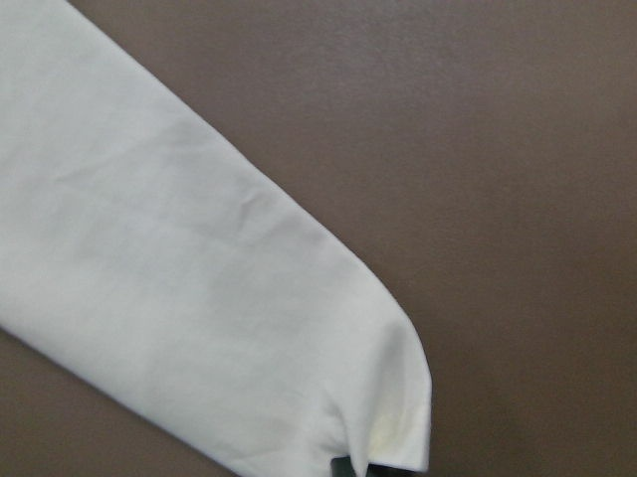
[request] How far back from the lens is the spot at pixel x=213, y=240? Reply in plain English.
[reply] The spot at pixel x=213, y=240 has a depth from the camera of 6.7 in.
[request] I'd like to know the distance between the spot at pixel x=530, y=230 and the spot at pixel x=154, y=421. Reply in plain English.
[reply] Taking depth into account, the spot at pixel x=530, y=230 and the spot at pixel x=154, y=421 are 6.0 in apart.
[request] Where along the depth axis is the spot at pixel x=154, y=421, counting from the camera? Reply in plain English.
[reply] From the viewpoint of this photo, the spot at pixel x=154, y=421 is 6.6 in away.
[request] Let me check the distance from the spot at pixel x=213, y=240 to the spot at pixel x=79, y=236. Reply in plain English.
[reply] The Euclidean distance from the spot at pixel x=213, y=240 to the spot at pixel x=79, y=236 measures 2.0 in.
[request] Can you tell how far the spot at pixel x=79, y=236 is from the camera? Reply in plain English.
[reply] The range from the camera to the spot at pixel x=79, y=236 is 6.8 in.
